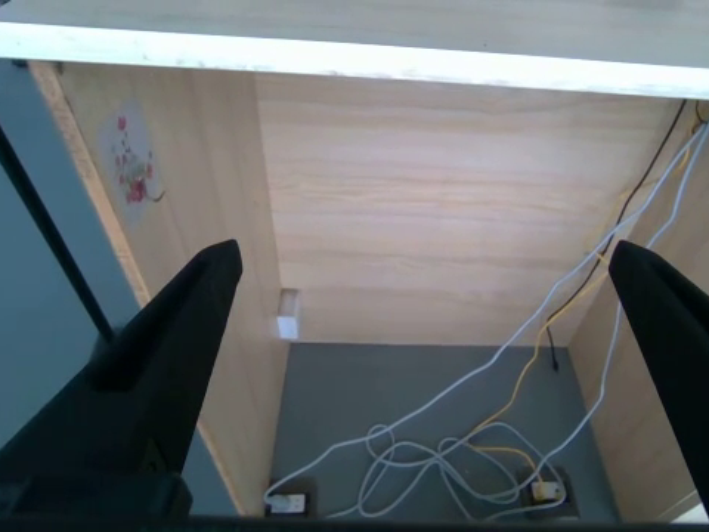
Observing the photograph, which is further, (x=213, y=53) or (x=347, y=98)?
(x=347, y=98)

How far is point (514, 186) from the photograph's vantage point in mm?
834

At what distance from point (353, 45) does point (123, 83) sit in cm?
18.9

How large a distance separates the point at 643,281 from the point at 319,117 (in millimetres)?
686

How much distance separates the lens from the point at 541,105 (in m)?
0.734

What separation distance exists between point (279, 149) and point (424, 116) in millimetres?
230

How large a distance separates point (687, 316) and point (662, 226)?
0.847 metres

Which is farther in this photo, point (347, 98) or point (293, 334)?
point (293, 334)

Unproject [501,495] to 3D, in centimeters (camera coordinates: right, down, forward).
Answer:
(28.5, 44.5, 93.1)

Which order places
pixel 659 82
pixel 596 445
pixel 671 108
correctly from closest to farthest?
pixel 659 82 → pixel 671 108 → pixel 596 445

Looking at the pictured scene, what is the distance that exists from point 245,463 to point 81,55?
0.631 meters

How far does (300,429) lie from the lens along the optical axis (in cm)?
101.0

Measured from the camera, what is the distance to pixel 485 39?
0.823 ft

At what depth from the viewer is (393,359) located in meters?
1.112

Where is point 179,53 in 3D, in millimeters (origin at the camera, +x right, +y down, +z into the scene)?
(-87, -107, 261)

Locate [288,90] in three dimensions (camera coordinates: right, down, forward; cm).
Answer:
(-9.1, -24.8, 72.5)

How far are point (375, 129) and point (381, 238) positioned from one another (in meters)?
0.222

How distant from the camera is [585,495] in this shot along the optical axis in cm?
93.2

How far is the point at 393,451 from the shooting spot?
38.75 inches

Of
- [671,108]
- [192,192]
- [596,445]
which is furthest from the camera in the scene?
[596,445]

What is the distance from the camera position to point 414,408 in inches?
40.89

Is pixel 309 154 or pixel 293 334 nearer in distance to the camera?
pixel 309 154

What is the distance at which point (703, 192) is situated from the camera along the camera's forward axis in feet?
2.361
